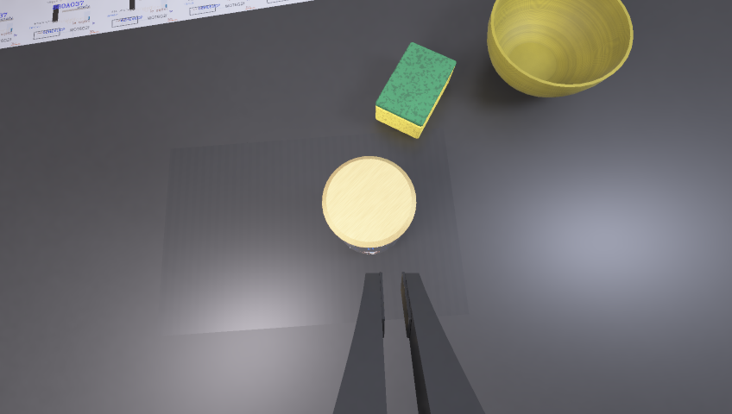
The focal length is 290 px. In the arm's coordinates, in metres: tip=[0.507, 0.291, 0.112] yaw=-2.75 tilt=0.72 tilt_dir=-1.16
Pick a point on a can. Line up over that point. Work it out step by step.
Can: at (369, 203)
Going straight down, the gripper lands at: (380, 274)
Error right in the picture ≈ -0.012 m
Error up in the picture ≈ 0.055 m
Picture right, in the arm's axes = (cos(yaw), sin(yaw)) = (cos(-2.75), sin(-2.75)) = (-0.924, -0.382)
Picture up, in the arm's axes = (-sin(yaw), cos(yaw)) = (0.382, -0.924)
Move = error right × picture right + error up × picture up = -0.012 × (-0.924, -0.382) + 0.055 × (0.382, -0.924) = (0.032, -0.046) m
Target = tip + move = (0.507, 0.291) + (0.032, -0.046) = (0.539, 0.245) m
Distance to move = √(0.032² + (-0.046)²) = 0.056 m
Already lined up (within 0.02 m)? 0.056 ≥ 0.02, so no
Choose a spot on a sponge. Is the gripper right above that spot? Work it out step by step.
Sponge: at (413, 90)
Going straight down, the gripper lands at: (380, 274)
Error right in the picture ≈ 0.038 m
Error up in the picture ≈ 0.201 m
Picture right, in the arm's axes = (cos(yaw), sin(yaw)) = (cos(-2.75), sin(-2.75)) = (-0.924, -0.382)
Picture up, in the arm's axes = (-sin(yaw), cos(yaw)) = (0.382, -0.924)
Move = error right × picture right + error up × picture up = 0.038 × (-0.924, -0.382) + 0.201 × (0.382, -0.924) = (0.042, -0.200) m
Target = tip + move = (0.507, 0.291) + (0.042, -0.200) = (0.549, 0.091) m
Distance to move = √(0.042² + (-0.200)²) = 0.204 m
Lined up (within 0.02 m)? 0.204 ≥ 0.02, so no
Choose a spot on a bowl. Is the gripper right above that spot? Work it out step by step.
Bowl: at (558, 43)
Going straight down, the gripper lands at: (380, 274)
Error right in the picture ≈ 0.226 m
Error up in the picture ≈ 0.284 m
Picture right, in the arm's axes = (cos(yaw), sin(yaw)) = (cos(-2.75), sin(-2.75)) = (-0.924, -0.382)
Picture up, in the arm's axes = (-sin(yaw), cos(yaw)) = (0.382, -0.924)
Move = error right × picture right + error up × picture up = 0.226 × (-0.924, -0.382) + 0.284 × (0.382, -0.924) = (-0.100, -0.349) m
Target = tip + move = (0.507, 0.291) + (-0.100, -0.349) = (0.407, -0.058) m
Distance to move = √((-0.100)² + (-0.349)²) = 0.363 m
Lined up (within 0.02 m)? 0.363 ≥ 0.02, so no
